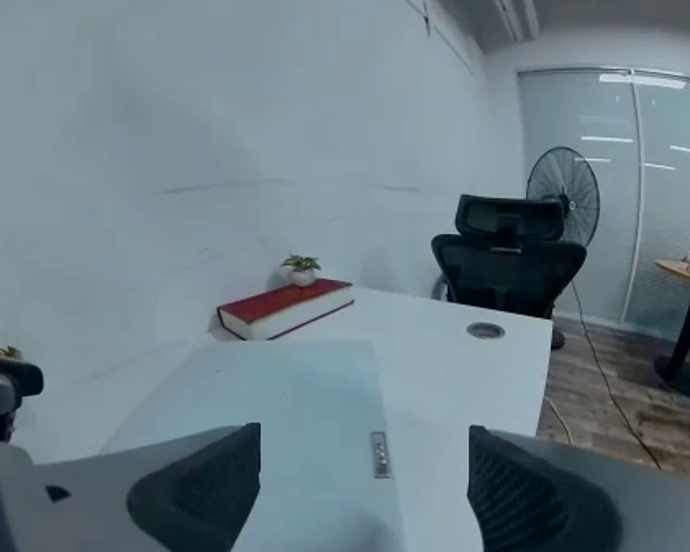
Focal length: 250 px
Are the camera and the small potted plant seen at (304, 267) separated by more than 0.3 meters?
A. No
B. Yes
B.

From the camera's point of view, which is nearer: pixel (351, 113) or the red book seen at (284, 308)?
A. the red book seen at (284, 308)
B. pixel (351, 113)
A.

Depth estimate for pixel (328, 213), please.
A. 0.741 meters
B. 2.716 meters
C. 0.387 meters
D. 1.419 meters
A.

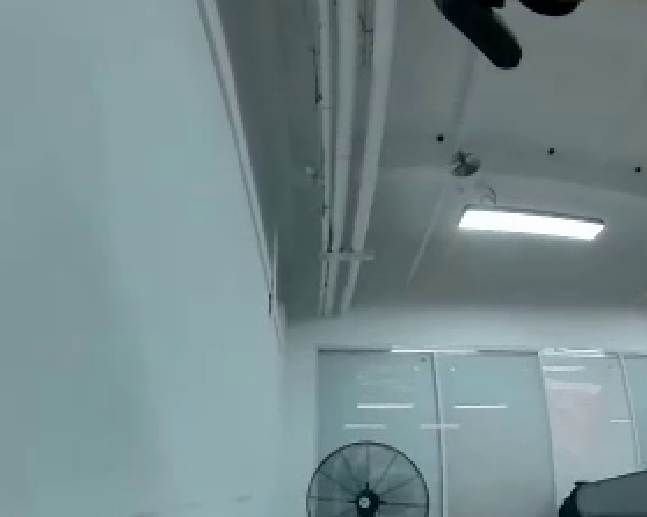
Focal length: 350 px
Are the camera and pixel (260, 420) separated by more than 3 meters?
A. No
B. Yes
A.

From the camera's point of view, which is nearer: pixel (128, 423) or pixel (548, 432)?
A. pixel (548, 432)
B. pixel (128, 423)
B.

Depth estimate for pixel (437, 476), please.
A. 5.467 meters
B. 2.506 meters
B.

